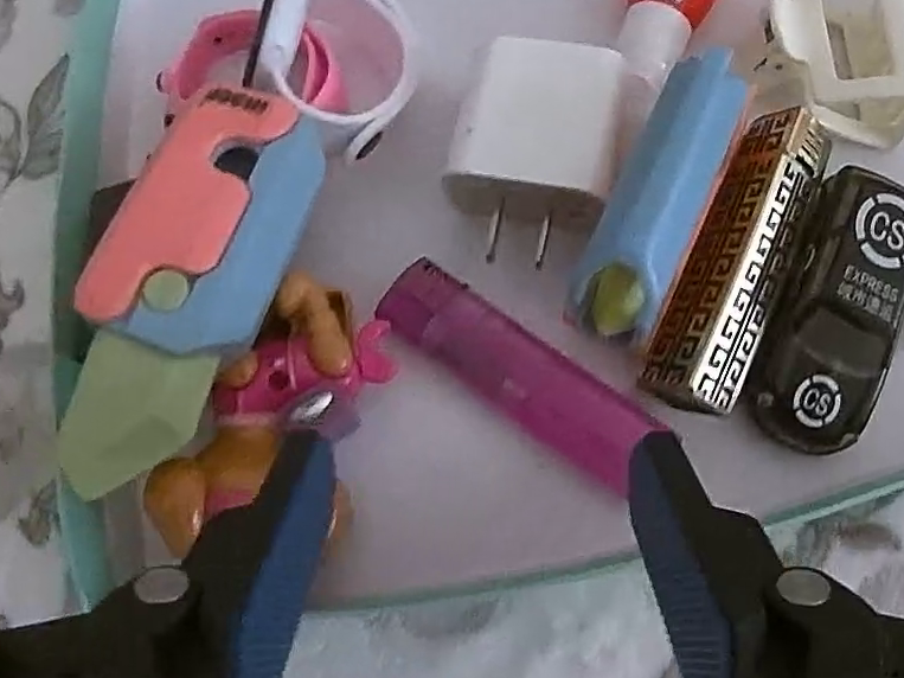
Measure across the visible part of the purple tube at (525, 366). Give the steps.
Actual span ≈ 2.1 cm
Opposite edges: (494, 412), (543, 340)
Apparent span = √((543 - 494)² + (412 - 340)²) = 87 px
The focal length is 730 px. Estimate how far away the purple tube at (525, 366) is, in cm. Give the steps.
Depth = focal length · actual span / apparent span = 730 · 2.1 / 87 = 17.6 cm
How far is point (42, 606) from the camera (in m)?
0.174
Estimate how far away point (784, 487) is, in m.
0.162
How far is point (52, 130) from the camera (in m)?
0.236
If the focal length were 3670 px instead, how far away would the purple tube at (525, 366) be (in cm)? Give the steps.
Depth = focal length · actual span / apparent span = 3670 · 2.1 / 87 = 88.6 cm
